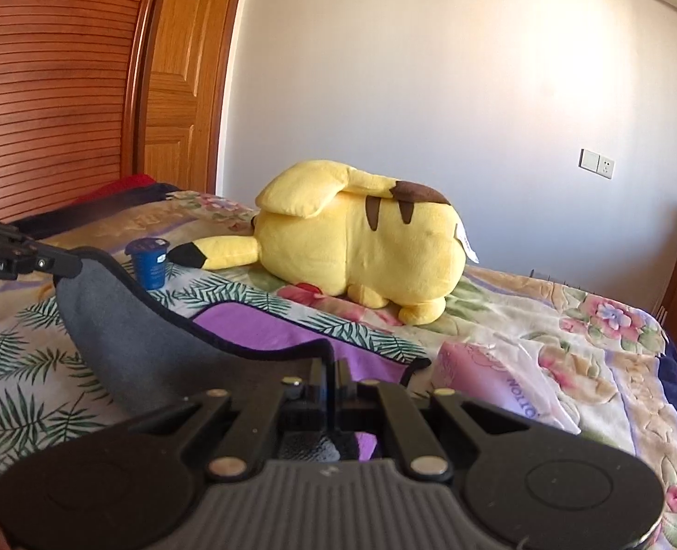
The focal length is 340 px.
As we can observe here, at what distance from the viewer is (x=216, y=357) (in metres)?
0.182

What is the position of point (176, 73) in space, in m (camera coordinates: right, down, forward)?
(-0.786, -0.996, 1.337)

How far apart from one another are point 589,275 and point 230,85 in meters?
2.095

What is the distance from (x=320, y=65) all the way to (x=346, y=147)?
0.456 metres

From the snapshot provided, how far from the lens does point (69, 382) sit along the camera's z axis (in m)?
0.260

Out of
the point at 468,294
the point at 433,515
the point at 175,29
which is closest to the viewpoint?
the point at 433,515

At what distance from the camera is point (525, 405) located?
26.8 centimetres

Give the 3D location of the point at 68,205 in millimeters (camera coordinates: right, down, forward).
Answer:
(-672, -182, 650)

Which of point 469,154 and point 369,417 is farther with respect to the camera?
point 469,154

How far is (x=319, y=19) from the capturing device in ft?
4.529

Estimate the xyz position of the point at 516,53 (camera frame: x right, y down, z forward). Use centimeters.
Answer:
(78.0, -96.8, 111.7)

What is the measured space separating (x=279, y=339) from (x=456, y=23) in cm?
155.6

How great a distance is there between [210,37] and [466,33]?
1.287m

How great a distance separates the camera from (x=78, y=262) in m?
0.189

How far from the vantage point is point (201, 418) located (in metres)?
0.070

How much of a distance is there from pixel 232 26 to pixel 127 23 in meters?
1.140

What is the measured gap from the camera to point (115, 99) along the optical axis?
69.7cm

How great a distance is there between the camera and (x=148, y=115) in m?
1.288

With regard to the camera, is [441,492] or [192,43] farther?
[192,43]

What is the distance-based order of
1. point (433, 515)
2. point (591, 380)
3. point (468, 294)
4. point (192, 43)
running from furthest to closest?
point (192, 43)
point (468, 294)
point (591, 380)
point (433, 515)

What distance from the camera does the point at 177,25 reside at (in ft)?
3.939

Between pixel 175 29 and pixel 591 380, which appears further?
pixel 175 29

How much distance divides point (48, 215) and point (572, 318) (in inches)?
47.51
